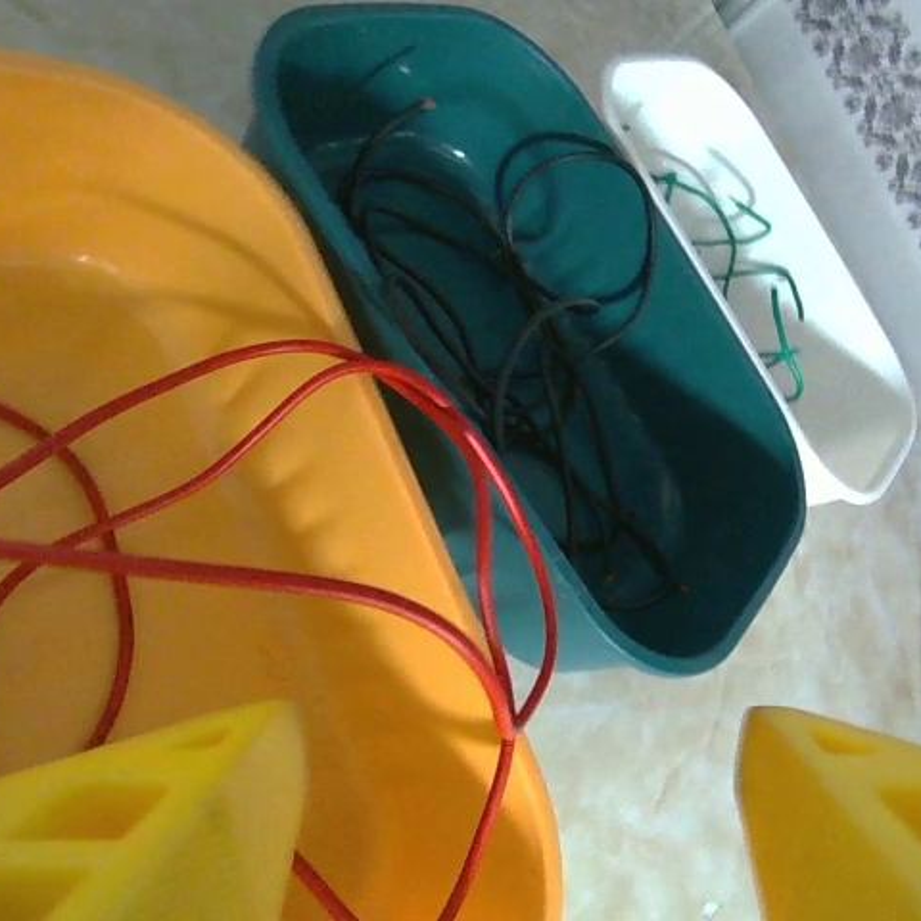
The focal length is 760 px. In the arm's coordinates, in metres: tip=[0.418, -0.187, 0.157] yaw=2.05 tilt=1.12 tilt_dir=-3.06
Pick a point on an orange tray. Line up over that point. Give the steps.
Orange tray: at (164, 250)
Going straight down, the gripper lands at: (172, 818)
Offset right in the image ≈ -0.044 m
Offset up in the image ≈ 0.145 m
Image right, in the arm's axes = (cos(yaw), sin(yaw)) = (cos(2.05), sin(2.05)) = (-0.461, 0.887)
Image up, in the arm's axes = (-sin(yaw), cos(yaw)) = (-0.887, -0.461)
Move = offset right * image right + offset up * image up = -0.044 * (-0.461, 0.887) + 0.145 * (-0.887, -0.461) = (-0.108, -0.106) m
Target = tip + move = (0.418, -0.187) + (-0.108, -0.106) = (0.310, -0.293) m
Distance to move = sqrt((-0.108)^2 + (-0.106)^2) = 0.151 m
Already lined up (within 0.02 m)? 0.151 >= 0.02, so no
